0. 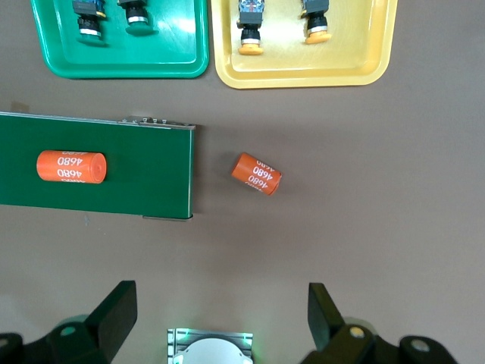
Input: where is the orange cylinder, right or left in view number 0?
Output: Left.
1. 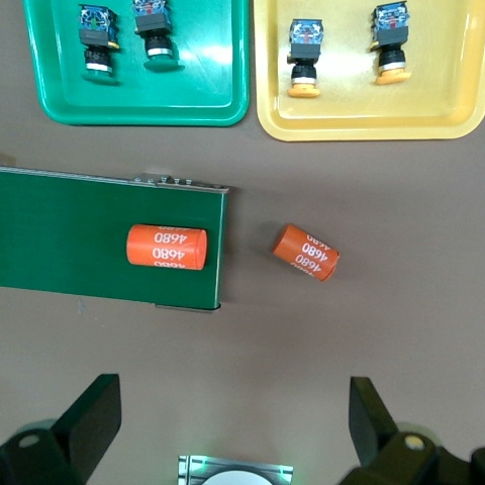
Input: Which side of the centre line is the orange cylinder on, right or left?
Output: Left.
